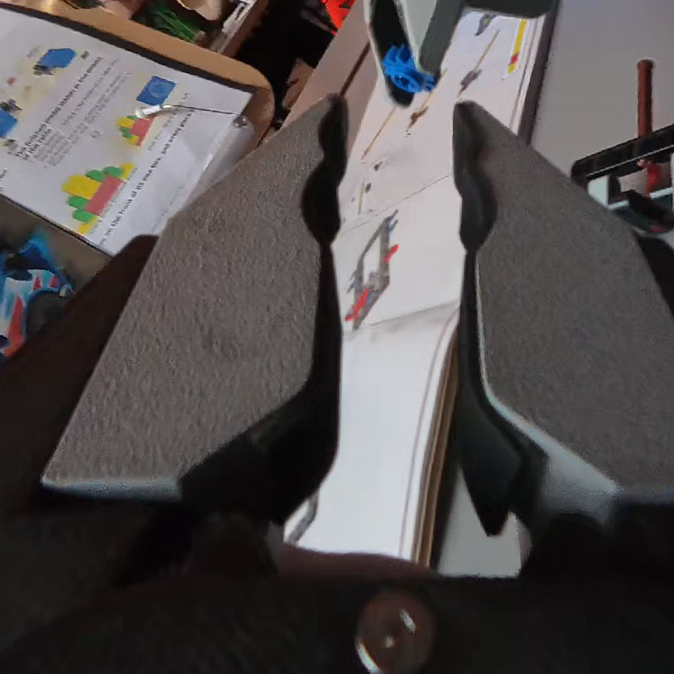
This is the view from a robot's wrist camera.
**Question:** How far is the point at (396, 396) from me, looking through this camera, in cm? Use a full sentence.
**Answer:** The point at (396, 396) sits 28.2 centimetres from the camera.

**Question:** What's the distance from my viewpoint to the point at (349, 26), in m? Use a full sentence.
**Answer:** The point at (349, 26) lies at roughly 0.780 metres from the camera.

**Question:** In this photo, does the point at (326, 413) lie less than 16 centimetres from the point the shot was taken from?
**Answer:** Yes.

